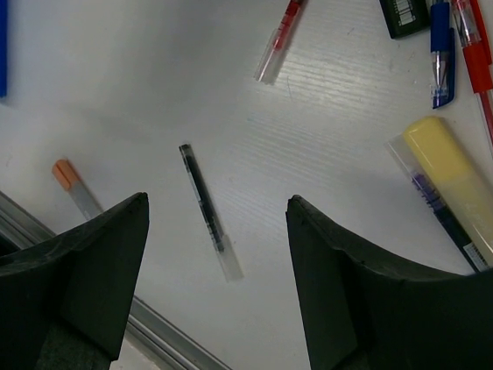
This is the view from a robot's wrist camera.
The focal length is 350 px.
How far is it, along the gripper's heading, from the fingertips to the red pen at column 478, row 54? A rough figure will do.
~4 inches.
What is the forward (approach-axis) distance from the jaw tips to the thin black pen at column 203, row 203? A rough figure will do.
~4 inches.
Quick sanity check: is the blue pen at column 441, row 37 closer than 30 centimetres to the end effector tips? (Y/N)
Y.
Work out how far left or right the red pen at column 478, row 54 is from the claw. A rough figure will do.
6 inches to the right.
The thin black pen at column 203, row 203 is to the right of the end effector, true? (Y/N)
N.
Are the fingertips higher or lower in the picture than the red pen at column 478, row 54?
Lower.
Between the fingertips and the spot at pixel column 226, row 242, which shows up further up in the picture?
The fingertips.
